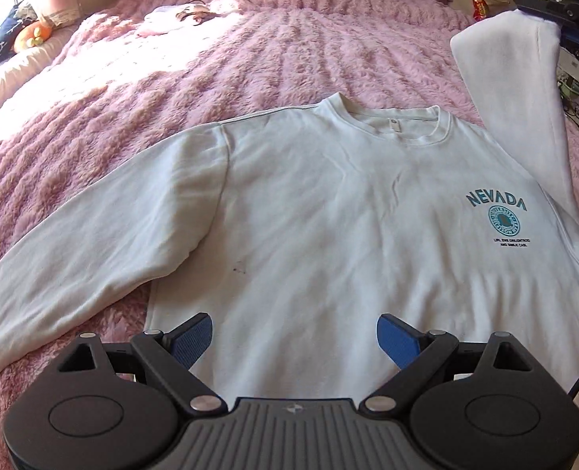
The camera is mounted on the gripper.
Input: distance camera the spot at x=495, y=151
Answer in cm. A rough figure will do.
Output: roughly 36 centimeters
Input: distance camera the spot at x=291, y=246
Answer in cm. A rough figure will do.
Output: roughly 25 centimeters
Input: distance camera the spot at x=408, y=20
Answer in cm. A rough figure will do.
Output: roughly 102 centimeters
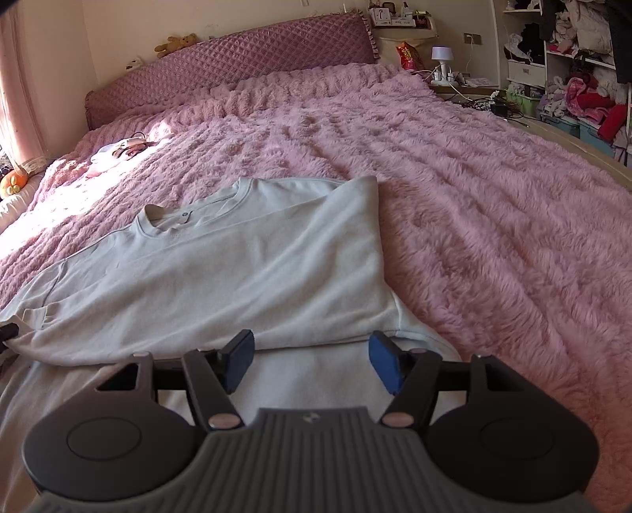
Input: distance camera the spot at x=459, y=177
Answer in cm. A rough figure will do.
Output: roughly 33 centimeters
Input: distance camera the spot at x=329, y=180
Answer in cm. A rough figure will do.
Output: roughly 37 centimeters
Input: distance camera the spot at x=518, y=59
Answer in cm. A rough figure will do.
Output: roughly 146 centimeters
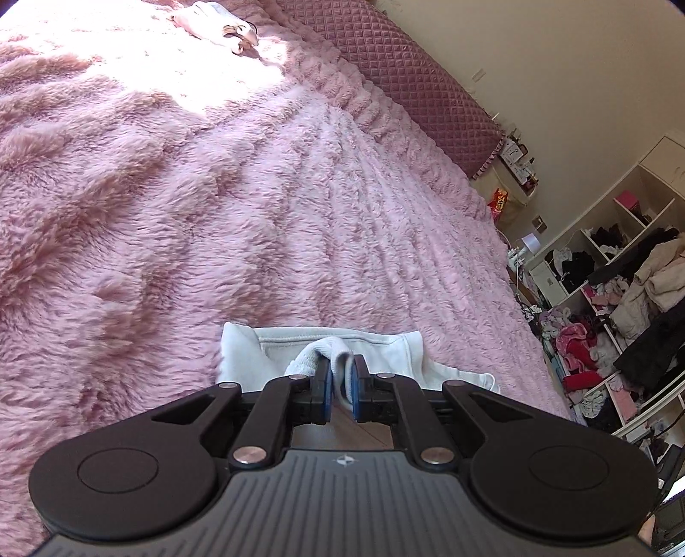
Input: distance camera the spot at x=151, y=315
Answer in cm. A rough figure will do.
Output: roughly 15 centimeters
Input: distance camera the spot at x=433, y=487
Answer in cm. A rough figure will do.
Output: roughly 5 centimeters
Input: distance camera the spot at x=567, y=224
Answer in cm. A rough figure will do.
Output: roughly 224 centimeters
